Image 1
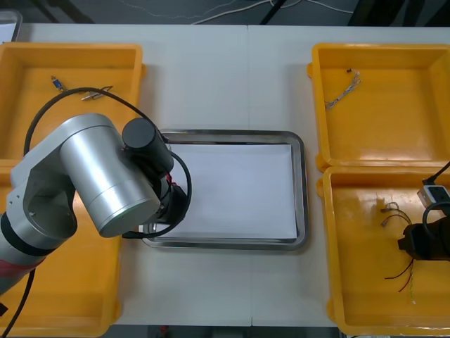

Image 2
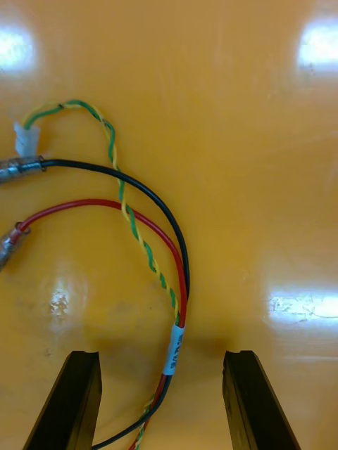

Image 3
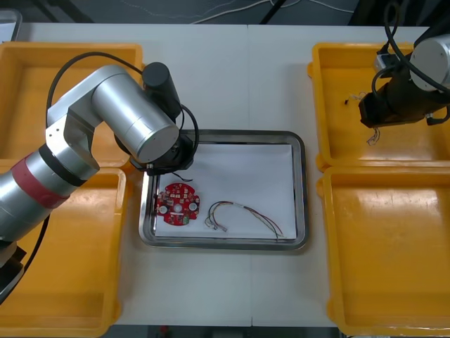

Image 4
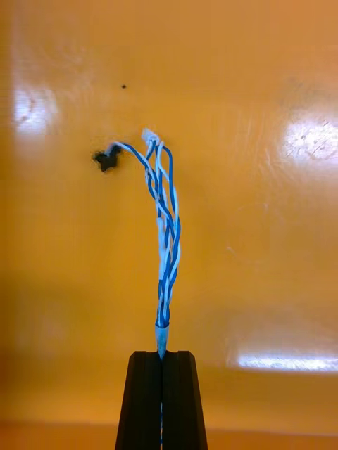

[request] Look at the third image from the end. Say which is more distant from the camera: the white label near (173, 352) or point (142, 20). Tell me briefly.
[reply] My answer is the white label near (173, 352).
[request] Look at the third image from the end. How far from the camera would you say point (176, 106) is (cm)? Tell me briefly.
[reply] Depth: 7.5 cm.
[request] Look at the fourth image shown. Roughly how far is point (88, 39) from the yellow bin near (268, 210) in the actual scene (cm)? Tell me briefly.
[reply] Looks like 12.1 cm.
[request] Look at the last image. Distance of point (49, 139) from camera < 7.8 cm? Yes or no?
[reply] No.
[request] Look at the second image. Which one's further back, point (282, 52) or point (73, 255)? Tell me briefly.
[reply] It's point (73, 255).
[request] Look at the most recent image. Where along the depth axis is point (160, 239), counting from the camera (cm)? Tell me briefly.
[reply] The camera is 14.7 cm from point (160, 239).
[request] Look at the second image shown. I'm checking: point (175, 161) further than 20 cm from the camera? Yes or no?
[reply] No.
